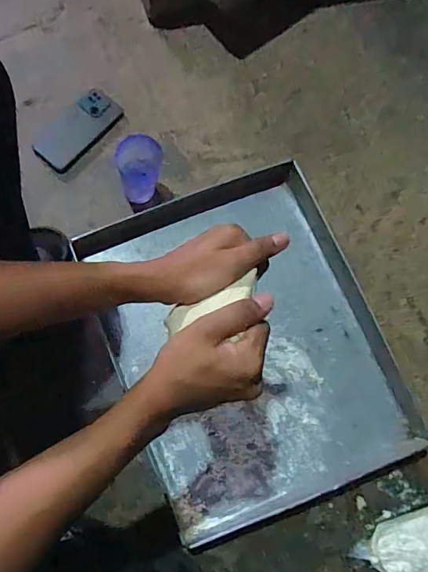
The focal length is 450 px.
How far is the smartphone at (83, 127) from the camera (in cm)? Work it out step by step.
Edge pixels: (43, 161), (110, 97)
Actual size parallel to the image plane ≈ 17.1 cm
Size in pixels = √((110 - 43)² + (161 - 97)²) = 93 px
Depth = focal length × actual size / size in pixels = 450 × 17.1 / 93 = 82.7 cm
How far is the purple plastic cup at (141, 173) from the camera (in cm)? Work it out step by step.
Edge pixels: (138, 133), (138, 205)
Actual size parallel to the image plane ≈ 12.2 cm
Size in pixels = 205 - 133 = 72 px
Depth = focal length × actual size / size in pixels = 450 × 12.2 / 72 = 76.2 cm
